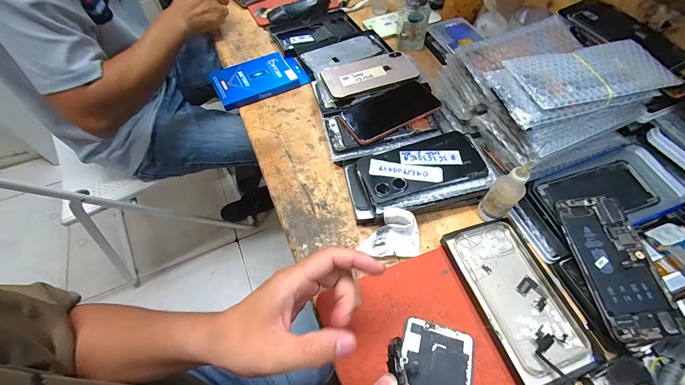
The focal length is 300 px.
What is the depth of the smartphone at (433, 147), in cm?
41.6
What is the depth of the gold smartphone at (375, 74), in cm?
51.9
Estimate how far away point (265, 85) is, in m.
0.555
